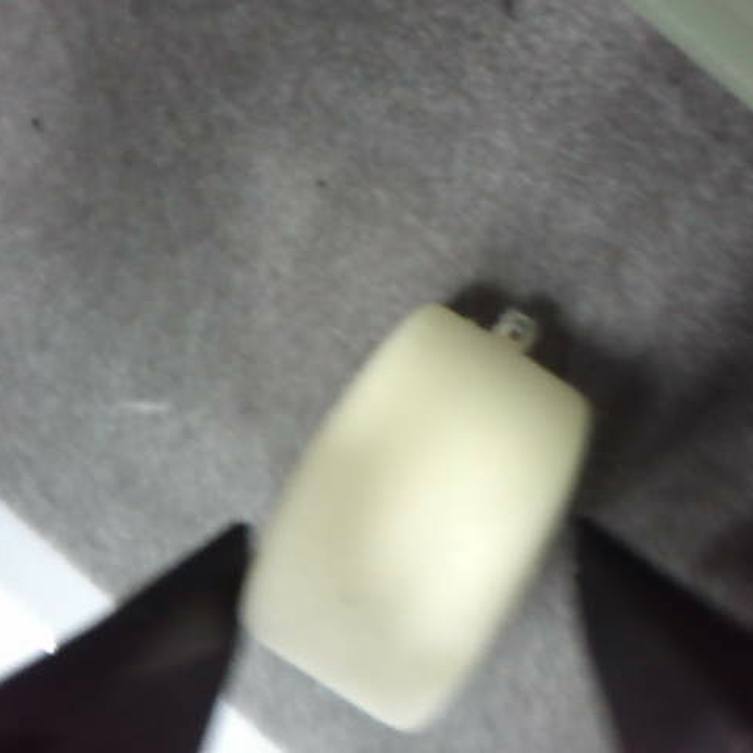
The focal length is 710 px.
the plain bun aperture needed ... 3.5 cm.
sensor-to-plain bun distance ... 9.2 cm.
